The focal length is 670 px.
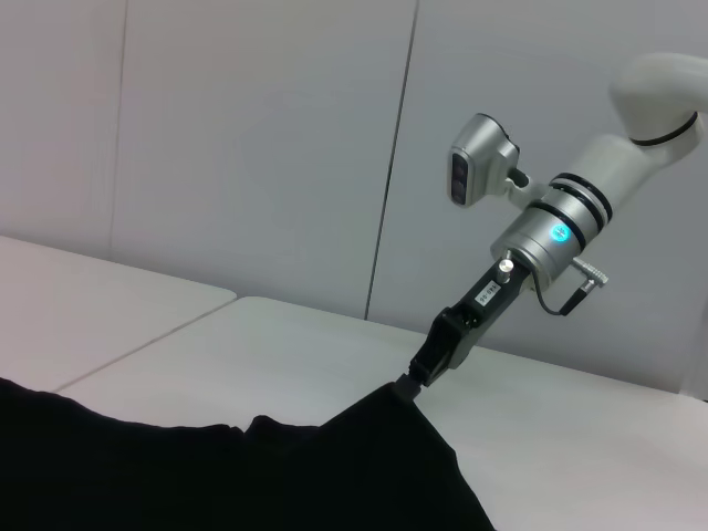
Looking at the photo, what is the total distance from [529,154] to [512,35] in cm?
13.7

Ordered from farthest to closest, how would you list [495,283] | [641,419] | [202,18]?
[202,18]
[641,419]
[495,283]

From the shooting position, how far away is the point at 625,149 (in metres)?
0.56

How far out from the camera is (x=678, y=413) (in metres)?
0.72

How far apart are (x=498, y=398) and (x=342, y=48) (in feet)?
1.51

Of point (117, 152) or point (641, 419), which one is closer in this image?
point (641, 419)

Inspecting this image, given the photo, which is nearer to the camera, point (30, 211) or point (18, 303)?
point (18, 303)

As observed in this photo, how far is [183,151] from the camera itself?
2.993ft

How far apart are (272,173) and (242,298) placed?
170 mm

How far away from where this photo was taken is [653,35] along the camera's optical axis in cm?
74.7

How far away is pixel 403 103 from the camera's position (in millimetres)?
828

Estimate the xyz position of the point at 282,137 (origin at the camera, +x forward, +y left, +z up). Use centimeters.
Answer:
(87.5, 8.2, 17.1)

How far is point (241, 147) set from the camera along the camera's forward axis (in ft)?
2.92

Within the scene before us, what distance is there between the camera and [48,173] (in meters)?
0.96

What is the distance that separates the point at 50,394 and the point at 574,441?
45.1 cm

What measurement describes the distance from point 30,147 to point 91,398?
54.5cm

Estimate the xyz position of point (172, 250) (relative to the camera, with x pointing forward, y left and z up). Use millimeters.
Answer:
(944, 243, 26)

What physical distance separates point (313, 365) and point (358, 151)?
299 millimetres

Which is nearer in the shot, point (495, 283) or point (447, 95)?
point (495, 283)

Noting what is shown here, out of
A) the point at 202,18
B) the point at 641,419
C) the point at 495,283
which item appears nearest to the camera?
the point at 495,283

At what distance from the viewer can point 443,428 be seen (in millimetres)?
600

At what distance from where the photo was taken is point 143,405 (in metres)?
0.55

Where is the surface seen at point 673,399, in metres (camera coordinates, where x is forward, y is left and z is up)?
(0.763, -0.366, -0.147)
